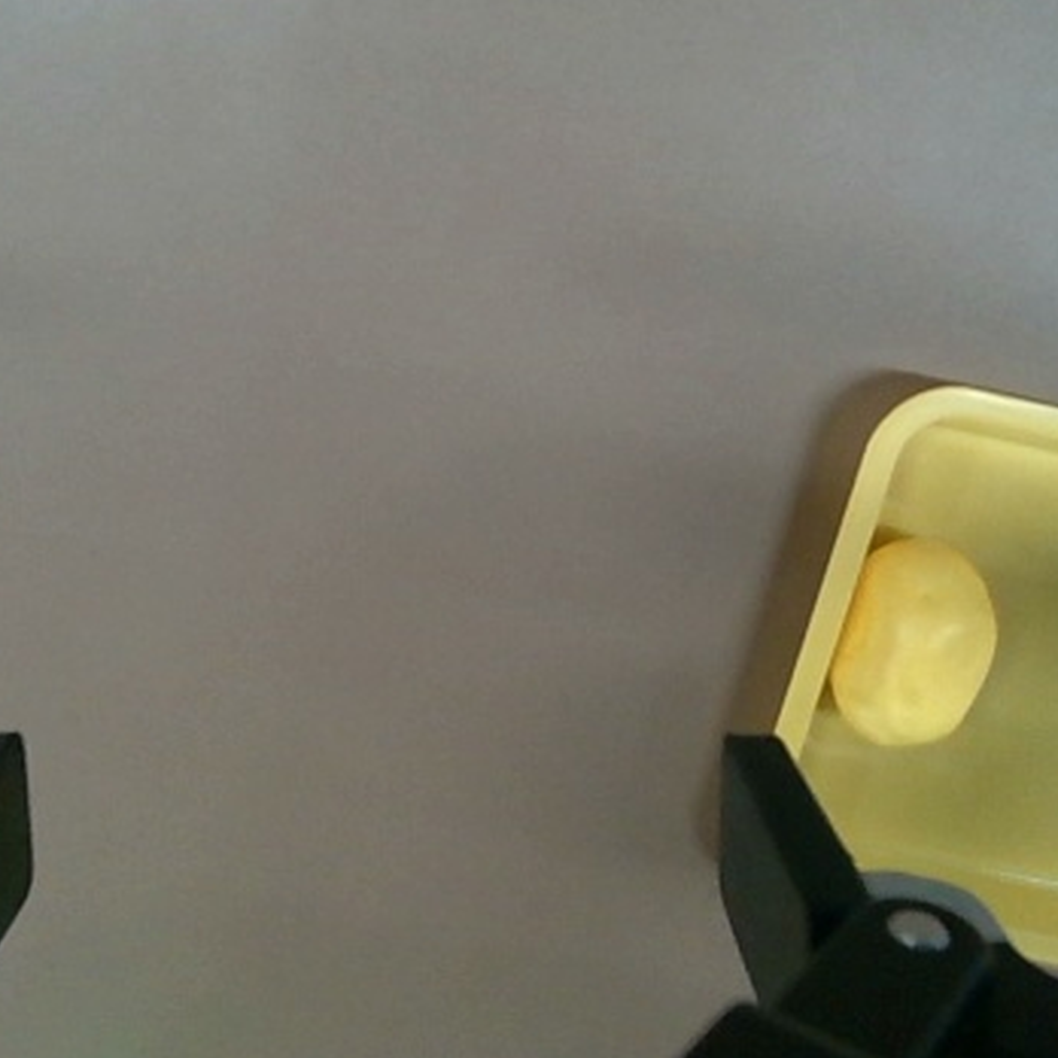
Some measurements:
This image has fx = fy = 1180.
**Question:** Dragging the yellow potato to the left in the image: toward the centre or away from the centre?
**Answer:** Toward the centre

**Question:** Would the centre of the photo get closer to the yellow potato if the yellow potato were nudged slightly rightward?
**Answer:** No

